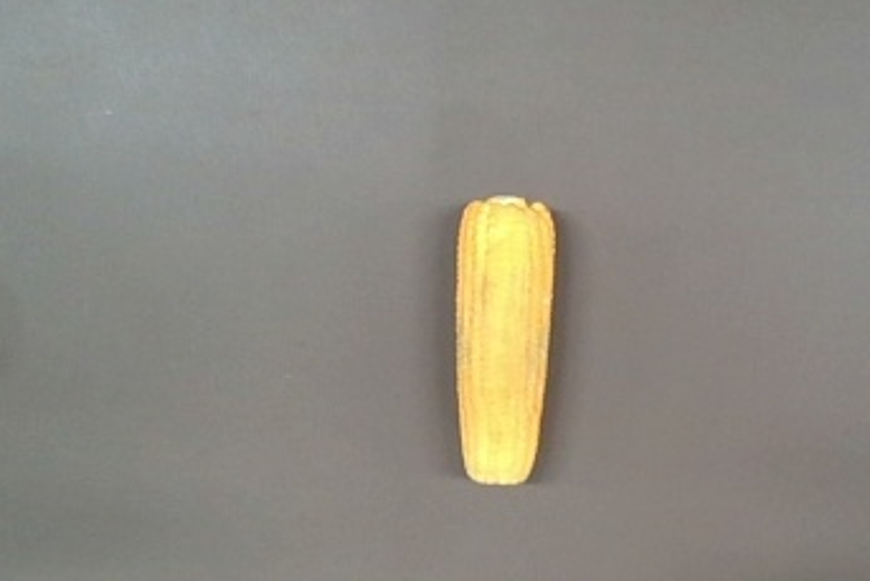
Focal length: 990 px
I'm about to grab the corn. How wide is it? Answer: My estimate is 48mm.
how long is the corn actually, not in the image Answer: About 154mm.
